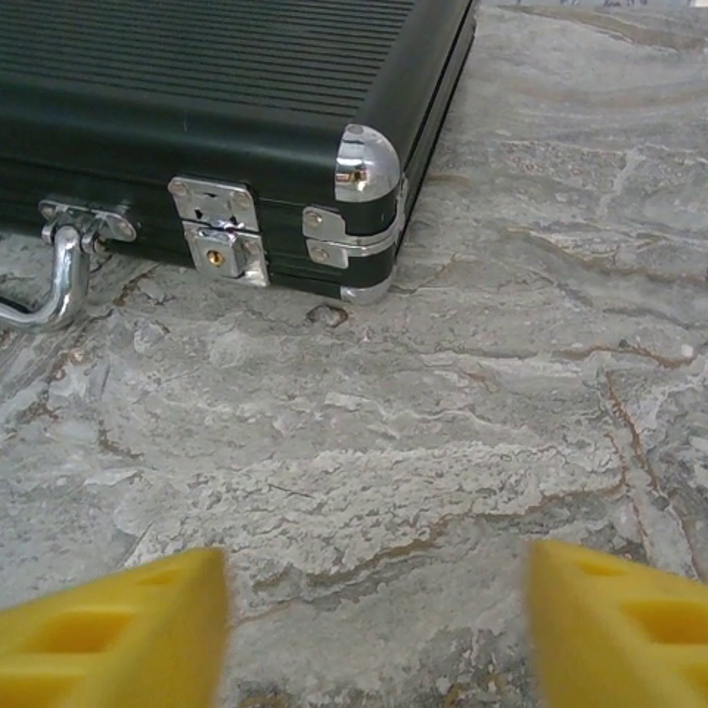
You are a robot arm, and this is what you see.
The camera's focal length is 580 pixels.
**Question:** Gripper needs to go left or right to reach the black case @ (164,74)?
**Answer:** Left

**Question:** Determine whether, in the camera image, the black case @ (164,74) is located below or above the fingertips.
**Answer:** Above

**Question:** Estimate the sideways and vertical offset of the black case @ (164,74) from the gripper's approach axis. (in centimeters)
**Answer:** 6.6 centimetres left; 7.5 centimetres up

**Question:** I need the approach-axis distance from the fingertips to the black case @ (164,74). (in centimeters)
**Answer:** 13.1 centimetres

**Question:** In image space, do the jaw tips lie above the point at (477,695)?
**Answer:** Yes

